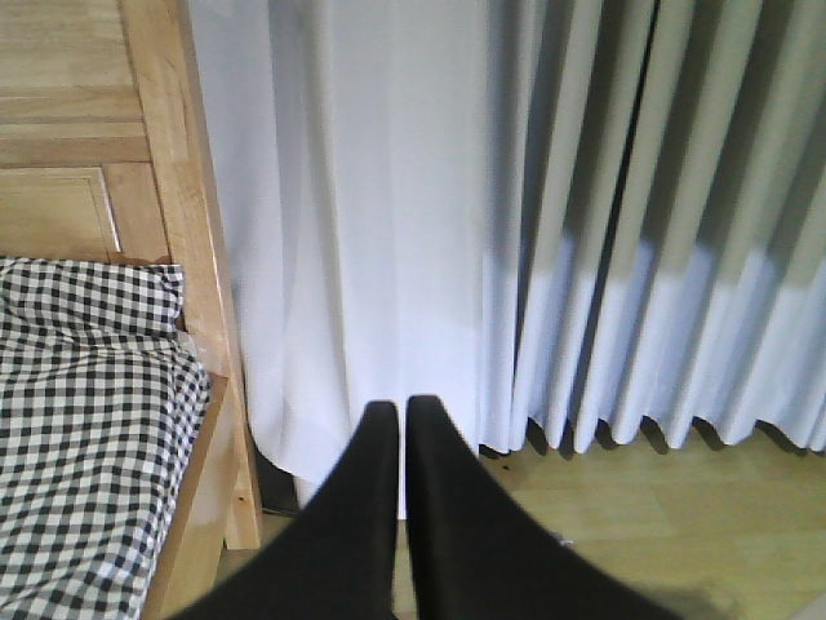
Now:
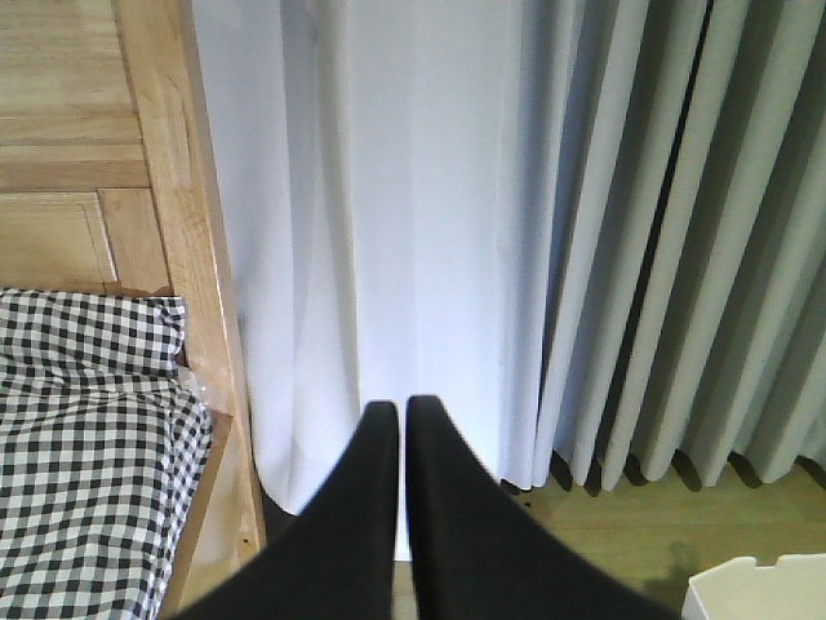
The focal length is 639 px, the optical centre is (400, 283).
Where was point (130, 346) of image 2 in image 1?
[134, 309]
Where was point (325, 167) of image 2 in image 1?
[311, 145]
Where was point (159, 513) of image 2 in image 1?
[165, 450]
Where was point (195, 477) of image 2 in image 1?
[195, 427]
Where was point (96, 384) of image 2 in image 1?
[102, 343]
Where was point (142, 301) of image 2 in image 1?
[143, 269]
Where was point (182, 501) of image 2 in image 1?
[184, 447]
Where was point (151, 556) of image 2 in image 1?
[159, 484]
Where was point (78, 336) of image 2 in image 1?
[85, 300]
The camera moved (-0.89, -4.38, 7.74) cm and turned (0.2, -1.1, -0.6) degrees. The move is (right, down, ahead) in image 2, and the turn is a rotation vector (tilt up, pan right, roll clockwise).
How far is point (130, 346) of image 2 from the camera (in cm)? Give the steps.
In image 1: (134, 309)
Lens distortion: small
With the camera's turn undone = (134, 309) rotated by (-0.2, 1.1, 0.6) degrees = (148, 308)
Parallax in y = 308 - 346 = -38 px
Pixels from centre = 308 - 283 = 25 px
Depth = (focal length × move down - pixels from centre × move ahead) / parallax = (639 × (-4.38) - 25 × 7.74) / (-38) = (-2798.82 - 193.5) / (-38) = -2992.32 / (-38) = 78.7 cm
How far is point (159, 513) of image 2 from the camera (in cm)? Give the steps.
In image 1: (165, 450)
Lens distortion: small
With the camera's turn undone = (165, 450) rotated by (-0.2, 1.1, 0.6) degrees = (177, 449)
Parallax in y = 449 - 513 = -64 px
Pixels from centre = 449 - 283 = 166 px
Depth = (focal length × move down - pixels from centre × move ahead) / parallax = (639 × (-4.38) - 166 × 7.74) / (-64) = (-2798.82 - 1284.84) / (-64) = -4083.66 / (-64) = 63.8 cm
